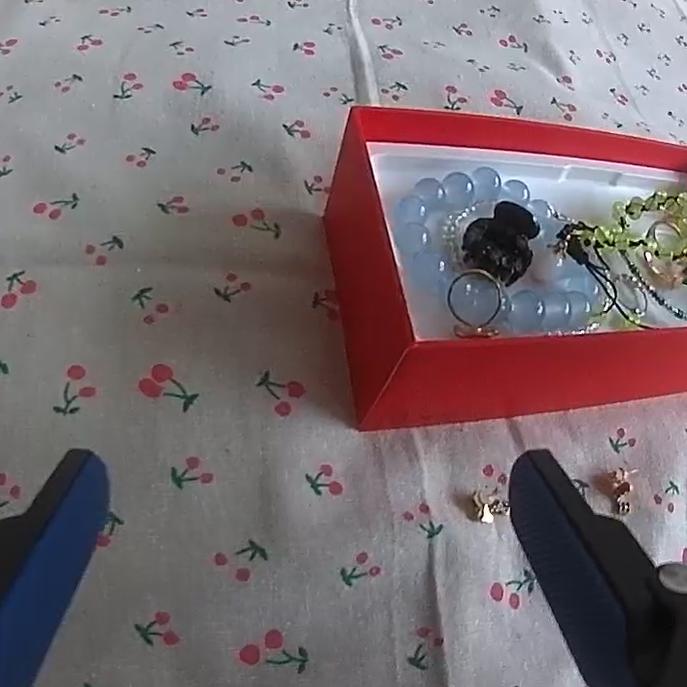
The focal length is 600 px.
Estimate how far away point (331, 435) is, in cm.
18.4
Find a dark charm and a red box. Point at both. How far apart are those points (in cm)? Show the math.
Dark charm: at (495, 246), depth: about 18.2 cm
Red box: at (408, 381), depth: about 16.2 cm
Gap in the image plane: about 5.0 cm
Depth gap = 18.2 - 16.2 = 2.0 cm
Total distance = sqrt(gap in the image plane^2 + depth gap^2) = sqrt(5.0^2 + 2.0^2) = 5.4 cm
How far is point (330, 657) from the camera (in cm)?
14.6
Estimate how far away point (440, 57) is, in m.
0.296
